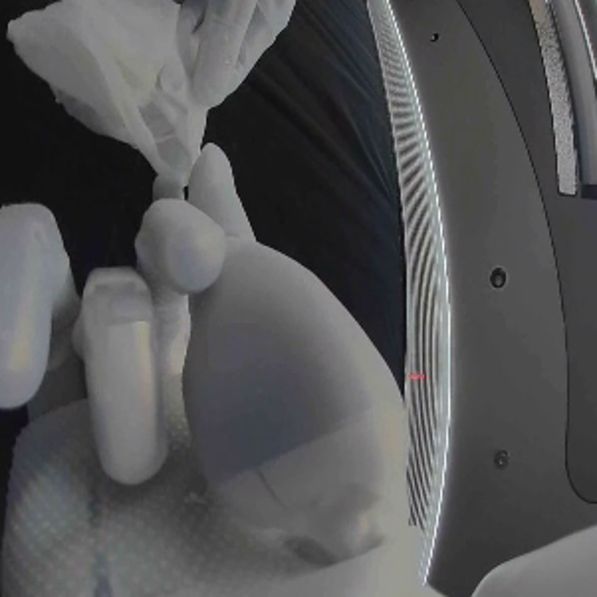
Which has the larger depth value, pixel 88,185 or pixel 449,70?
pixel 449,70
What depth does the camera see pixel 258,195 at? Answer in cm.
75.6 cm
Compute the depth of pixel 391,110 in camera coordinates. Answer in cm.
164.9 cm
